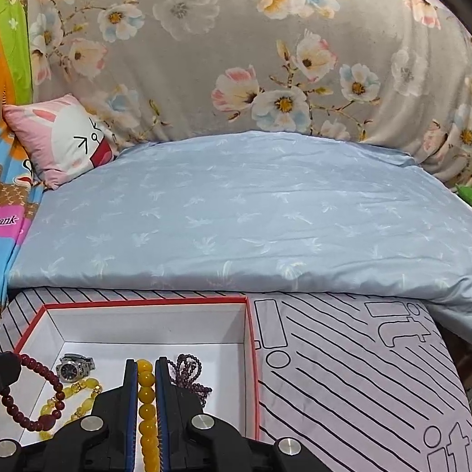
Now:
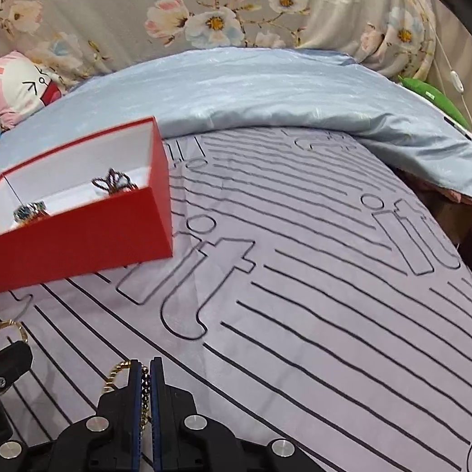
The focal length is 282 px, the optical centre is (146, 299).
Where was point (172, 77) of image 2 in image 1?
[239, 172]
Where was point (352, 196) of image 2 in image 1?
[417, 430]
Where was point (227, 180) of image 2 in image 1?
[310, 401]
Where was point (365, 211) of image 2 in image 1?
[422, 451]
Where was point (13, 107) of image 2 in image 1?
[60, 164]
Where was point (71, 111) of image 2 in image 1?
[127, 197]
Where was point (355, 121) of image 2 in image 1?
[433, 291]
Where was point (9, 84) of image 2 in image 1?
[59, 137]
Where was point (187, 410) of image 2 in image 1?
on the gripper
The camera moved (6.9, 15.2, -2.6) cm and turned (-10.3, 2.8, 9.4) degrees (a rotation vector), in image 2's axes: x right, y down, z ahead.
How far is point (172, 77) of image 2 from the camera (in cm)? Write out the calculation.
Match in image 1: (239, 172)
Lens distortion: too large to triangulate
Estimated depth ≈ 59.1 cm
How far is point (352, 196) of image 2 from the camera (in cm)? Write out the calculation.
Match in image 1: (417, 430)
Lens distortion: too large to triangulate
Estimated depth ≈ 20.3 cm
